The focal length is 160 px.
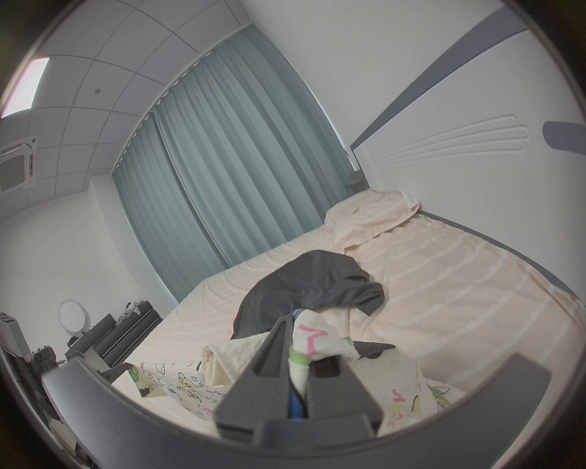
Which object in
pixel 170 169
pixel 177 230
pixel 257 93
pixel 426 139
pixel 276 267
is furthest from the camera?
pixel 177 230

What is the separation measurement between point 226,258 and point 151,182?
1.535m

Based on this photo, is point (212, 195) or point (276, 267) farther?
point (212, 195)

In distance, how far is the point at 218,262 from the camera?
1.853 meters

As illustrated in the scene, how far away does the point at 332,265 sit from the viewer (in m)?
0.498

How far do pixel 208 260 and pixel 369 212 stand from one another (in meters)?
1.915

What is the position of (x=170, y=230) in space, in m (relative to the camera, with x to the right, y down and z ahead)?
(-1.665, -0.061, 1.838)

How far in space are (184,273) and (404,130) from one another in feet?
8.898

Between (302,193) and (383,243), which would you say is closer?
(383,243)

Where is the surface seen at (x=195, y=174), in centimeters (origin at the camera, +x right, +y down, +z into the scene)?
(-110.7, -69.2, 156.6)

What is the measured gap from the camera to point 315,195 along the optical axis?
60.36 inches

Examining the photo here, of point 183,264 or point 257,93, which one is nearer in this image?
point 257,93

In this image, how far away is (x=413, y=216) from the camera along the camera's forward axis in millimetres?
576

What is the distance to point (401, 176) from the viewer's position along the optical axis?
1.923ft

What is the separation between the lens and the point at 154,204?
176.7 cm

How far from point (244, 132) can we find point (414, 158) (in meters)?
1.500

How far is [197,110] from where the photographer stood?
4.386 ft

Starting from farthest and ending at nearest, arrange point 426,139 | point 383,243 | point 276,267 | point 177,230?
point 177,230, point 276,267, point 383,243, point 426,139

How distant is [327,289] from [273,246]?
4.271 ft

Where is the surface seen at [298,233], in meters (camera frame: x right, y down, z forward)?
(0.062, -0.014, 1.608)

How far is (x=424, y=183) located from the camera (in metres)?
0.447

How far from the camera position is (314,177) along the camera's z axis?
1.481 metres

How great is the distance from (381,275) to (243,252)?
5.182ft
